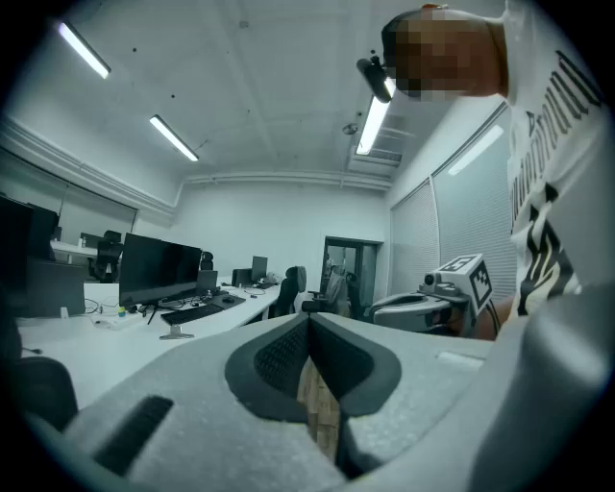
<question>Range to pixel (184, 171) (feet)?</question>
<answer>Approximately 10.1 ft.</answer>
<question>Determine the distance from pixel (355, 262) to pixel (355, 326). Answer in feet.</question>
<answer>Somewhere around 10.3 ft.</answer>
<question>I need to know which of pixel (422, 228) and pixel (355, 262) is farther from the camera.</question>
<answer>Pixel (355, 262) is more distant.</answer>
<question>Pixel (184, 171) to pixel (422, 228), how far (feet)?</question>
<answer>Around 18.1 ft.</answer>
